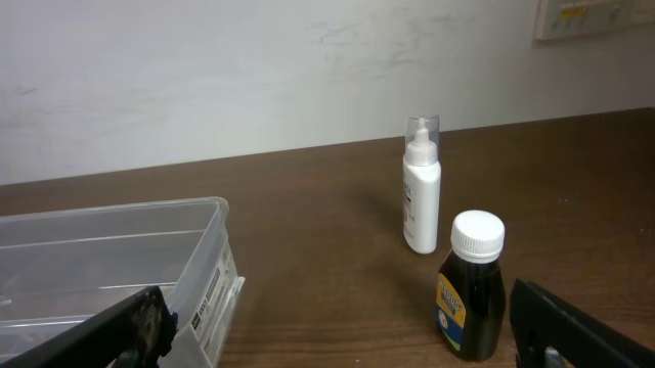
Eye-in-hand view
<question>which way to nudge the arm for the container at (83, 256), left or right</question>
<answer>Left</answer>
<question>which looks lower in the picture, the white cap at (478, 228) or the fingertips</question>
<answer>The fingertips</answer>
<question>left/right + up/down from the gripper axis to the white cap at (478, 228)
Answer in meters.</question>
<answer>0.094 meters right, 0.039 meters down</answer>
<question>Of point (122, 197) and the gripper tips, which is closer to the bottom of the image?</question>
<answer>The gripper tips</answer>
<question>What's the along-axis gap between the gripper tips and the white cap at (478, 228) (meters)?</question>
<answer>0.102 meters</answer>
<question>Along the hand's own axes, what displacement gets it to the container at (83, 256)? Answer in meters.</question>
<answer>0.251 meters left, 0.140 meters down, 0.205 meters forward</answer>
